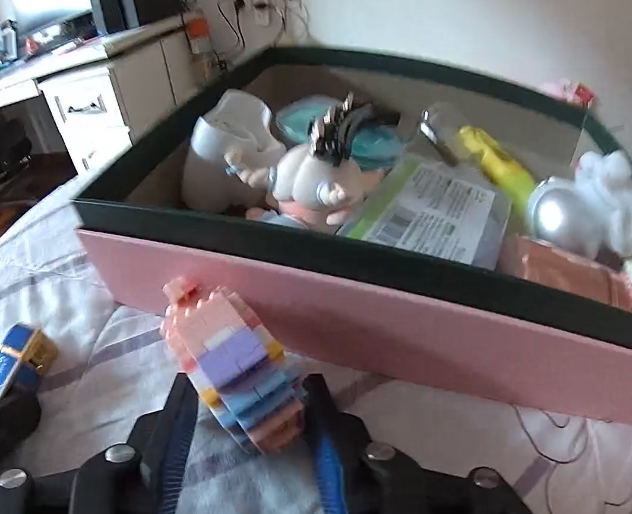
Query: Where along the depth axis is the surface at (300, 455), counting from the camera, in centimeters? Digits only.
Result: 10.6
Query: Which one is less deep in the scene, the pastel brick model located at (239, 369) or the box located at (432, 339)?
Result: pastel brick model
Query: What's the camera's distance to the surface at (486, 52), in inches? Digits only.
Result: 39.3
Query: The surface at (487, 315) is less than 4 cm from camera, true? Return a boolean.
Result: False
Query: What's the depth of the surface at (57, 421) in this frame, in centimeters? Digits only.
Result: 10.3
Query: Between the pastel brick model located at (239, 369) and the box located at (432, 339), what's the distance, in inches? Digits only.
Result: 2.3
